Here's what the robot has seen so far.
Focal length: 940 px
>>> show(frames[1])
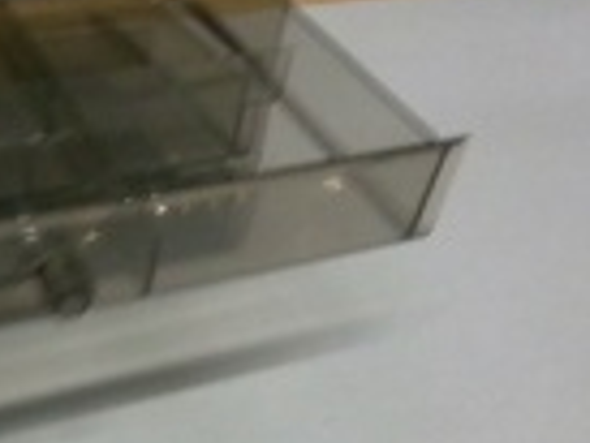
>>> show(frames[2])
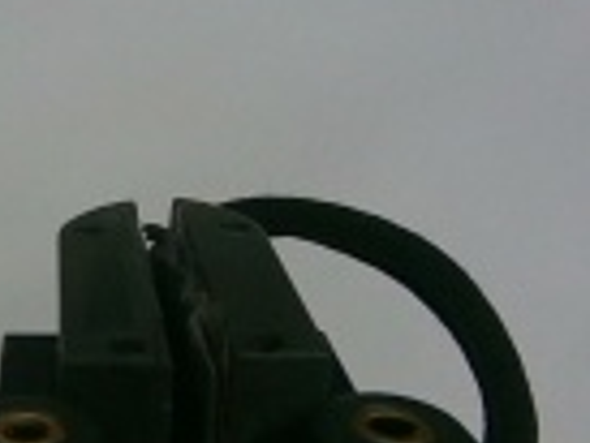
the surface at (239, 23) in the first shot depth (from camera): 28.4 centimeters
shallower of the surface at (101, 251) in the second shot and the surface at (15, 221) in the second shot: the surface at (101, 251) in the second shot
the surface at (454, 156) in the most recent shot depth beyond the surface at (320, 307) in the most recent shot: 4.2 centimeters
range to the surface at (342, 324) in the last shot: 25.7 centimeters
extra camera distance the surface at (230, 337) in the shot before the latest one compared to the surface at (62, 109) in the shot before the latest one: 4.5 centimeters
